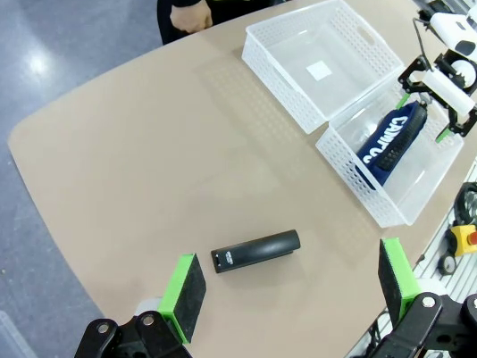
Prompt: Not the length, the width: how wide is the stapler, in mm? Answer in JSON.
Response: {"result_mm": 31}

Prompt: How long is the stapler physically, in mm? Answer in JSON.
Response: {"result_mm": 120}

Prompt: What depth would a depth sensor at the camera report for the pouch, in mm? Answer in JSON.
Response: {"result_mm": 511}

